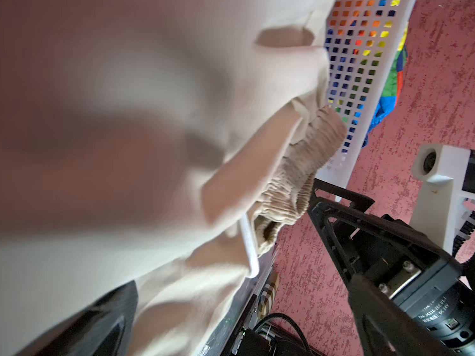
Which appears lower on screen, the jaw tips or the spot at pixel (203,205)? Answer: the jaw tips
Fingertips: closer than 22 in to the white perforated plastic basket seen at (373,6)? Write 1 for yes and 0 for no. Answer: 1
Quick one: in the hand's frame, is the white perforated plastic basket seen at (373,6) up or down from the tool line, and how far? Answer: up 5.3 in
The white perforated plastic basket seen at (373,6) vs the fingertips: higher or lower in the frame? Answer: higher
